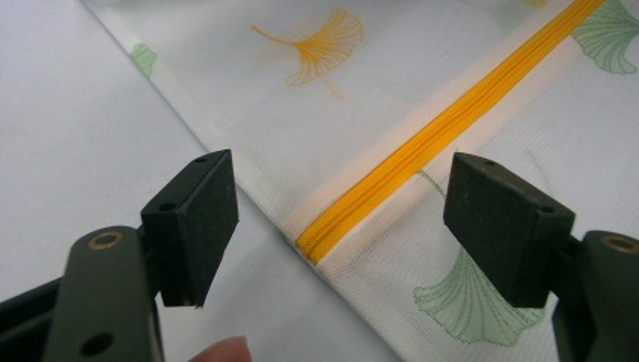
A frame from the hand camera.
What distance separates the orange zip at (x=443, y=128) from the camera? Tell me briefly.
Estimated at 0.141 m.
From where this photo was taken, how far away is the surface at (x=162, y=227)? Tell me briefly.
Approximately 0.070 m.
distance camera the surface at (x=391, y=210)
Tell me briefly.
Maybe 0.127 m.
